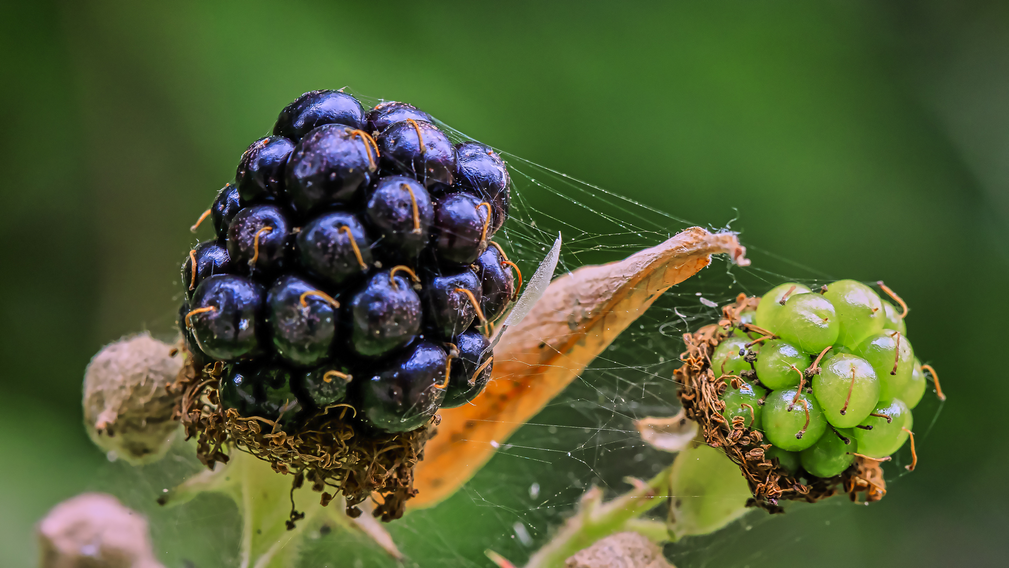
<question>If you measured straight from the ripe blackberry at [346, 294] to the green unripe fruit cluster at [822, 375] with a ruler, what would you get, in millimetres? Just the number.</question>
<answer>27</answer>
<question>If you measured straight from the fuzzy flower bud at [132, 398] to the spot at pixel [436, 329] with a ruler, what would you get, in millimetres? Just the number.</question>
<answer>26</answer>
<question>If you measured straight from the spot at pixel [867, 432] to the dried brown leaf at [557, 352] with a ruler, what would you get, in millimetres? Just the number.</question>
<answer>19</answer>
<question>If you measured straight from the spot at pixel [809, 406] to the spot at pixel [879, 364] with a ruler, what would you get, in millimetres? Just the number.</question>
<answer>5</answer>
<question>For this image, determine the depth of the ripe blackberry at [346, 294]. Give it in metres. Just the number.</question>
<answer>0.04</answer>
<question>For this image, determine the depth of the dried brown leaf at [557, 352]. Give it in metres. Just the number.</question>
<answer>0.05</answer>
